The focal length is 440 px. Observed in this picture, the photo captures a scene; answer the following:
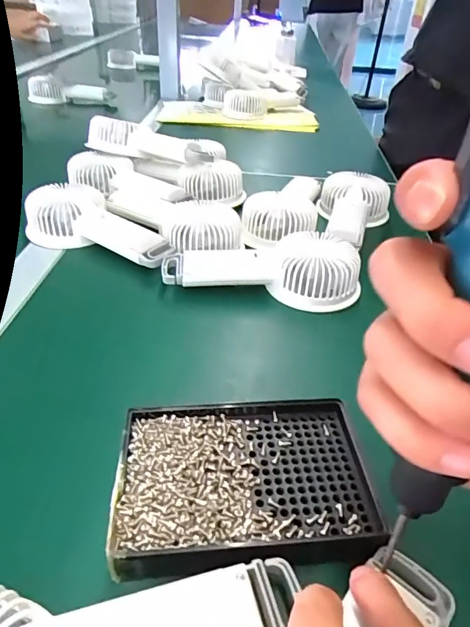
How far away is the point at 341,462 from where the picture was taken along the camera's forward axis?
0.857 feet

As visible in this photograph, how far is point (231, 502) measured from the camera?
9.26 inches

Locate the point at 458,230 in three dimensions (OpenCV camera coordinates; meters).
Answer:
(0.067, -0.025, 0.132)

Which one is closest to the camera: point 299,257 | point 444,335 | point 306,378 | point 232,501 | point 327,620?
point 444,335

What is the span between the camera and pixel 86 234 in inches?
17.82

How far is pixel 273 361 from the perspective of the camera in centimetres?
34.7

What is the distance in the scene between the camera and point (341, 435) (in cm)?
27.7

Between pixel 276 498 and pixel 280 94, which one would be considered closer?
pixel 276 498

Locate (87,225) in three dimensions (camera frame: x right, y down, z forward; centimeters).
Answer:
(-15.0, -9.0, 45.2)

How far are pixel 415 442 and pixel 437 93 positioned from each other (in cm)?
65.5

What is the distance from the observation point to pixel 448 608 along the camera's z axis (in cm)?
20.3

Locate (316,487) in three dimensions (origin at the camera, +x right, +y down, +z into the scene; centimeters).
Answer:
(4.5, 9.7, 24.7)

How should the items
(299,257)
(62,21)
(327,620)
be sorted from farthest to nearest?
(62,21), (299,257), (327,620)

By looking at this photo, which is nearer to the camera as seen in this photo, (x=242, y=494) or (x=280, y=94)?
(x=242, y=494)

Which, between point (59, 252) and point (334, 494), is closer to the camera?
point (334, 494)

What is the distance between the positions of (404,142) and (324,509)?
66.5 centimetres

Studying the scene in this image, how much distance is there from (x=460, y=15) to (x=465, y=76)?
0.224ft

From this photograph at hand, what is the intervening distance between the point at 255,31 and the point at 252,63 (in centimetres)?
16.4

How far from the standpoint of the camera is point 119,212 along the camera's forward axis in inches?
19.54

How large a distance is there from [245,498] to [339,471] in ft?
0.190

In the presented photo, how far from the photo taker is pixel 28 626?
0.562ft

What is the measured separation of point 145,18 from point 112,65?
0.981 m

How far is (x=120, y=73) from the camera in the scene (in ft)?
4.090
